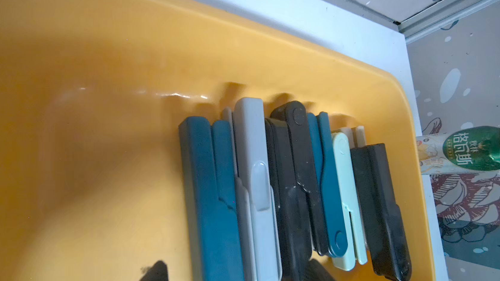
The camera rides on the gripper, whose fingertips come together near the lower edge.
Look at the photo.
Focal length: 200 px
what sideways move puts the gripper in line with the storage box at pixel (74, 103)?
a. left 103mm b. right 103mm
a
My hand camera: how far up or down to the storage box at pixel (74, 103) from my aim?
a. down 57mm b. up 57mm
b
